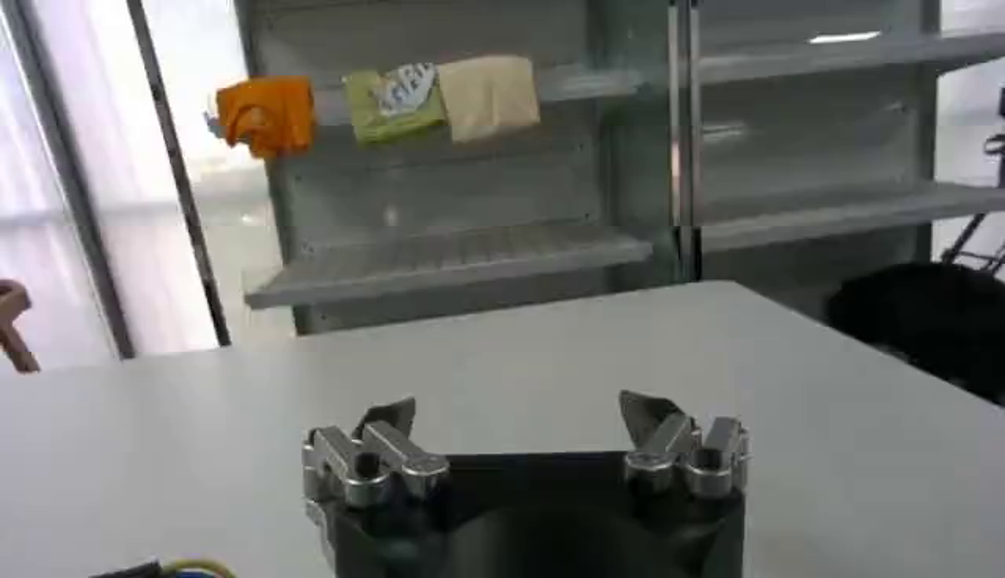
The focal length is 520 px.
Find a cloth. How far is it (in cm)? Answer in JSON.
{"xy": [267, 106], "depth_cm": 102.3}
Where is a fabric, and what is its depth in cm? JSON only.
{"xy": [396, 101], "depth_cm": 104.9}
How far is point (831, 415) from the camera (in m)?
0.337
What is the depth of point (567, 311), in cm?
60.2
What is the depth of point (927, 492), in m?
0.260
